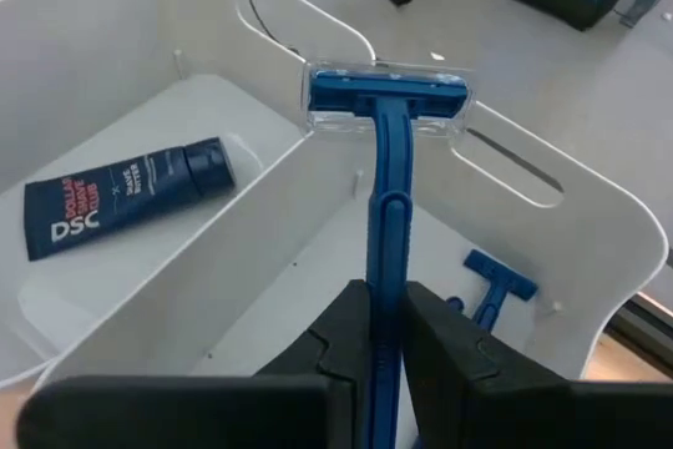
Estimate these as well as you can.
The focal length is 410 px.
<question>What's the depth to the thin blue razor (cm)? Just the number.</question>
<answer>9.6</answer>
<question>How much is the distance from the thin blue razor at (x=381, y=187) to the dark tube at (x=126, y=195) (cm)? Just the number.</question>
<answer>15.8</answer>
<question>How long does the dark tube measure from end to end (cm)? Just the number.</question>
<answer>10.3</answer>
